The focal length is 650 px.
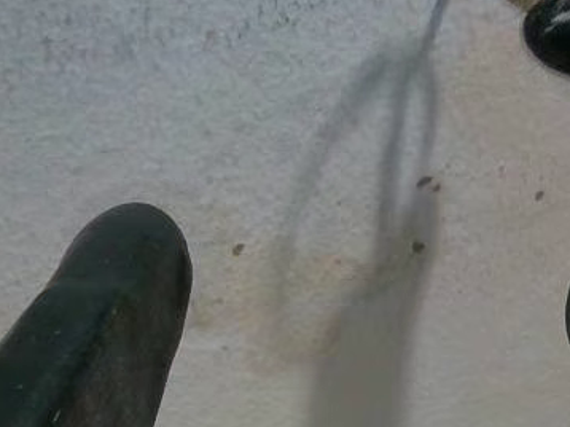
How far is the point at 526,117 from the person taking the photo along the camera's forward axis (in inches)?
8.59

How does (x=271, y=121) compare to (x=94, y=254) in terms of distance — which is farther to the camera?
(x=271, y=121)

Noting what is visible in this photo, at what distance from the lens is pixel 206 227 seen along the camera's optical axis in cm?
20.1

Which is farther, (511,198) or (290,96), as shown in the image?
(511,198)

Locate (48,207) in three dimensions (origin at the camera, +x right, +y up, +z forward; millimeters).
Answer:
(-64, 1, 183)

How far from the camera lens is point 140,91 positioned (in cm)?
17.6

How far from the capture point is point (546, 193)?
0.779 feet

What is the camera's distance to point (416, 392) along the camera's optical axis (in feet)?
0.876

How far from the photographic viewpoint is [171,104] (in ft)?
0.592

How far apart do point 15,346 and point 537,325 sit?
0.806ft

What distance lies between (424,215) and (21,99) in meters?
0.131

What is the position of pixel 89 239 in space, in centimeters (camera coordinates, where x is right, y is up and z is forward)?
(-2.6, -0.4, 9.1)

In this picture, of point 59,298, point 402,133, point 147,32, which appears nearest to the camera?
point 59,298

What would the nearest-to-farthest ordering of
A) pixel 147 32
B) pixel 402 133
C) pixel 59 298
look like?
pixel 59 298 → pixel 147 32 → pixel 402 133

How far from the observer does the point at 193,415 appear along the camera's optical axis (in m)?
0.235

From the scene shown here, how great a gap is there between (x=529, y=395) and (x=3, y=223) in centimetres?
23.3

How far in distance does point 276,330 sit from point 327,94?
0.086 metres

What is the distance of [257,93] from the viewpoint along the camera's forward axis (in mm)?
187

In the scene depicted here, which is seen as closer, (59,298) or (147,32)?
(59,298)

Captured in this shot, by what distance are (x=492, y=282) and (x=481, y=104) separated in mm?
77

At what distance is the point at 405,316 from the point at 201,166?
0.103 m

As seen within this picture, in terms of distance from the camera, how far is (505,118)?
21.6cm

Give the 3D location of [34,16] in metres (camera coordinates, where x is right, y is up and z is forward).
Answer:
(-0.059, 0.047, 0.161)
